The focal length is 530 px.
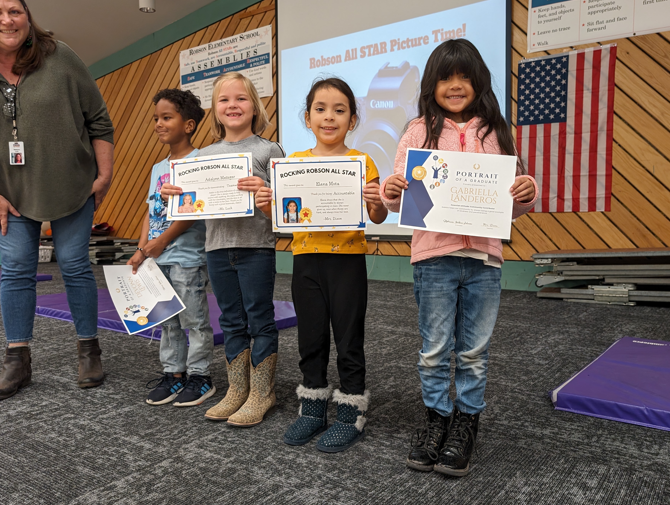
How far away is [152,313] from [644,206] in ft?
10.9

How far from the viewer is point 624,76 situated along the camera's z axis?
3573 mm

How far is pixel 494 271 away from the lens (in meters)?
1.29

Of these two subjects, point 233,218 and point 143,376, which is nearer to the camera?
point 233,218

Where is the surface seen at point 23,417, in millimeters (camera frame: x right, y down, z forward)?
(-951, 503, 1644)

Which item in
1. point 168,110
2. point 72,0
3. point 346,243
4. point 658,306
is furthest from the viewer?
point 72,0

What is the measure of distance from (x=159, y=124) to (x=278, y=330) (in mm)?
952

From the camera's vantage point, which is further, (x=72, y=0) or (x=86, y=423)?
(x=72, y=0)

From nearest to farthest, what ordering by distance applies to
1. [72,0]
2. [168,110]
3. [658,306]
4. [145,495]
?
[145,495] < [168,110] < [658,306] < [72,0]

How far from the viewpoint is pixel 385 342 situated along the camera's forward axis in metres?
2.49

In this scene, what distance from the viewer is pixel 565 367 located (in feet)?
6.76

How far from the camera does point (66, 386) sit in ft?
6.39

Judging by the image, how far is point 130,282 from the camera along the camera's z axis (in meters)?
1.80

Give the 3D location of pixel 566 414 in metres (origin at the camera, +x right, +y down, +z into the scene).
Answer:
(0.70, 0.49, 1.61)

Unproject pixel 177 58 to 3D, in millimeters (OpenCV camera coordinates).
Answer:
(-1962, -2409, 6559)

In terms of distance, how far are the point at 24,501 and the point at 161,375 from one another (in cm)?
93

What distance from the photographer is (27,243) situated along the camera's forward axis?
1.89 metres

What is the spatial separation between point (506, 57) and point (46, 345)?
3.52m

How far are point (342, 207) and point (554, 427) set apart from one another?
87 centimetres

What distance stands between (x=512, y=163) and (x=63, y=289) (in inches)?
167

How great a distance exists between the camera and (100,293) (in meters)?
3.97

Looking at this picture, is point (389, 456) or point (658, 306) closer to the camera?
point (389, 456)

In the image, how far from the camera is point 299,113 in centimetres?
457
